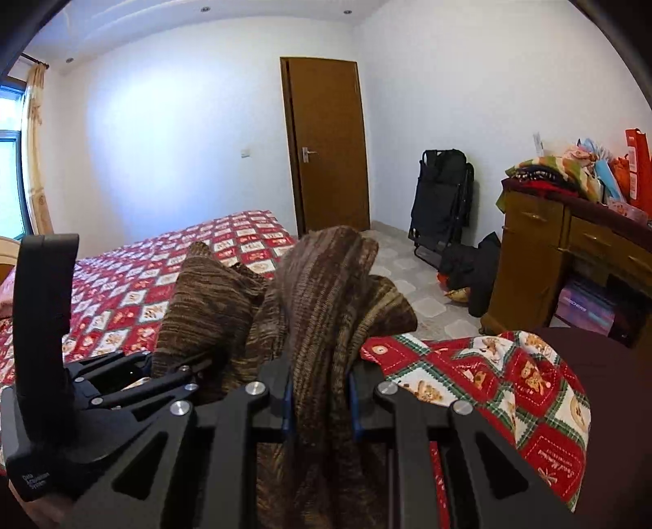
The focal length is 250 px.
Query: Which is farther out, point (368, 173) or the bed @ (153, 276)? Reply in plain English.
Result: Of the two, point (368, 173) and the bed @ (153, 276), the farther is point (368, 173).
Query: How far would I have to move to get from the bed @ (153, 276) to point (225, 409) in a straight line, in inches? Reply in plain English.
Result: The vector from the bed @ (153, 276) to point (225, 409) has a length of 29.9 in.
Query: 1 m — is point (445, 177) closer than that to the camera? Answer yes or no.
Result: no
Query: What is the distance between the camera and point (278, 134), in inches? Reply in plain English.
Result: The estimated depth of point (278, 134) from the camera is 73.8 in.
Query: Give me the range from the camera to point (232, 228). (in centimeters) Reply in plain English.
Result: Seen from the camera, point (232, 228) lies at a depth of 100.4 cm.
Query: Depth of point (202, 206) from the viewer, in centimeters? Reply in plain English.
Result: Seen from the camera, point (202, 206) lies at a depth of 187.3 cm.
